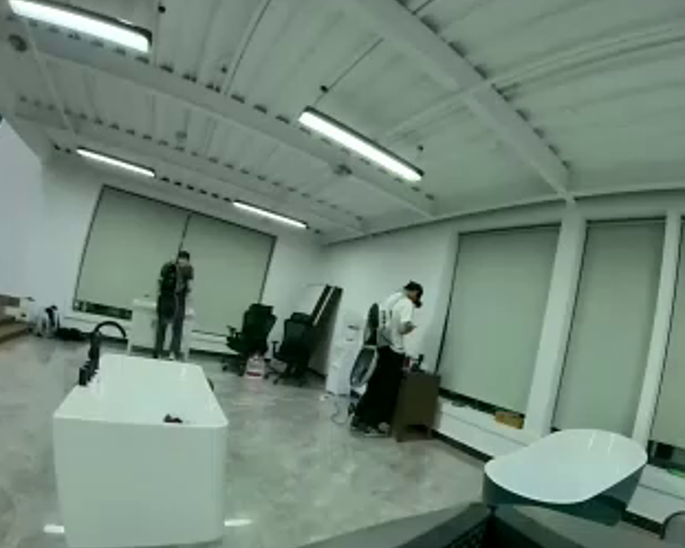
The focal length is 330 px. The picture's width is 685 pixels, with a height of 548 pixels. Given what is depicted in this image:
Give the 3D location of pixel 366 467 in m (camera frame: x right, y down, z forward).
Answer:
(0.093, 1.470, 2.356)

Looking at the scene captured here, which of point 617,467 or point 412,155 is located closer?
point 617,467

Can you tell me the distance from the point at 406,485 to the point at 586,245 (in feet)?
8.618

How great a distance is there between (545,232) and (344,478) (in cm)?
292.2

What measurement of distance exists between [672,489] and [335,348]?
471.9 cm

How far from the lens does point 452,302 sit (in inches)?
151.31

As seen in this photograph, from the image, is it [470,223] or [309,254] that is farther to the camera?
[309,254]

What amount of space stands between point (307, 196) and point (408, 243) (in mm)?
1729

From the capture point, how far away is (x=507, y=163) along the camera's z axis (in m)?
2.804

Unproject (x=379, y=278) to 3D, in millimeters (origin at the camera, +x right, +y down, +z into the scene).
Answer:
(551, 59, 5194)

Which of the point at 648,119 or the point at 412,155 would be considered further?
the point at 412,155

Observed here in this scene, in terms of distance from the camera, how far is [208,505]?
1.345 m

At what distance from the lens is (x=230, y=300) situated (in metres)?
6.262

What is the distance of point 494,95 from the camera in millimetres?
2059

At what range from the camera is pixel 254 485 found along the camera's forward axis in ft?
6.301

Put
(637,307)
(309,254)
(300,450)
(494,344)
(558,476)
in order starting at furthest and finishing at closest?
(309,254) > (494,344) > (300,450) > (637,307) > (558,476)

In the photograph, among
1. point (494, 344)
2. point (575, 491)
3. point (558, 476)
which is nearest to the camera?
point (575, 491)

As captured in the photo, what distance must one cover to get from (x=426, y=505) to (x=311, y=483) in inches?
30.59

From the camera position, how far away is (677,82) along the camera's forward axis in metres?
1.202

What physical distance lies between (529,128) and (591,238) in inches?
46.81

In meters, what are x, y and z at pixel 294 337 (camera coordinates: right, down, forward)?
(-0.806, 1.005, 5.652)

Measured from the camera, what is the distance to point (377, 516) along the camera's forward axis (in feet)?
5.391

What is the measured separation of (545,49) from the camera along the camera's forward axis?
1568 millimetres
